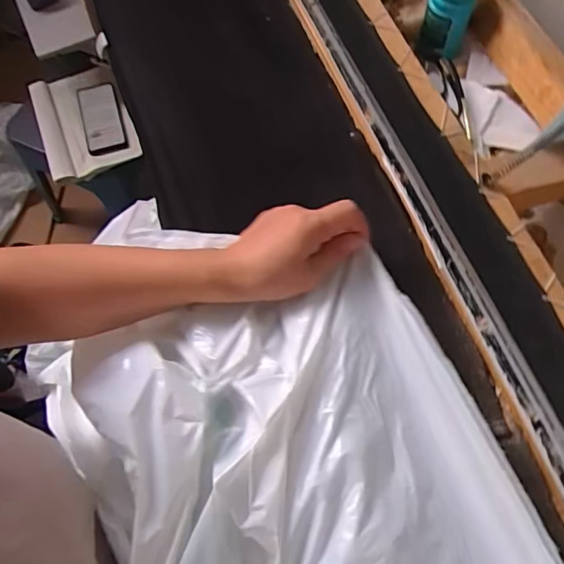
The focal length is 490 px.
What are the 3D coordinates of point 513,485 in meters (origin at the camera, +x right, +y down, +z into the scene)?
(0.168, 0.148, 0.359)

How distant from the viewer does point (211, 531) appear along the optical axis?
1.105 ft

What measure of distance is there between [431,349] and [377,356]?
4.3 centimetres

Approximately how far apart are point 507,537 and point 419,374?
0.411 ft

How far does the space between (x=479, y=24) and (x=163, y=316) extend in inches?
17.67

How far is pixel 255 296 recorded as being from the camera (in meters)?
0.409

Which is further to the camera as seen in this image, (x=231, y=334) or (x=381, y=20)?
(x=381, y=20)

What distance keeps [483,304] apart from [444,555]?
0.642 feet

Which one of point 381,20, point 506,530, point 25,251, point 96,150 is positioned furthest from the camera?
point 96,150

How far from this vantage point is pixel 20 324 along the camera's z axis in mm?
387

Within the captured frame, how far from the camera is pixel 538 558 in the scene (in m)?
0.340

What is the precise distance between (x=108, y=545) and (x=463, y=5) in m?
0.608

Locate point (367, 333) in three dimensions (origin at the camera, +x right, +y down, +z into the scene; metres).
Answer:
(0.070, 0.042, 0.408)

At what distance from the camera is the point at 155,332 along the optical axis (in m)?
0.435

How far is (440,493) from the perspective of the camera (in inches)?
14.44

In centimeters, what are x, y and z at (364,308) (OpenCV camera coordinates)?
(6.9, 2.2, 41.3)

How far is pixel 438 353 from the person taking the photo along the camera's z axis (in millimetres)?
393

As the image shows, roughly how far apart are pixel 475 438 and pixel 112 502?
31.0 centimetres

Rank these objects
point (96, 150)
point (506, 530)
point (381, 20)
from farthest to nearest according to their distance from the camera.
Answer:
1. point (96, 150)
2. point (381, 20)
3. point (506, 530)

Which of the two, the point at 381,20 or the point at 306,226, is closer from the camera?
the point at 306,226

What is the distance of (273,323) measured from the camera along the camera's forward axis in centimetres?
42.7

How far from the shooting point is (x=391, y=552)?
34.4cm

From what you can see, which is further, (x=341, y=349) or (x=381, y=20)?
(x=381, y=20)
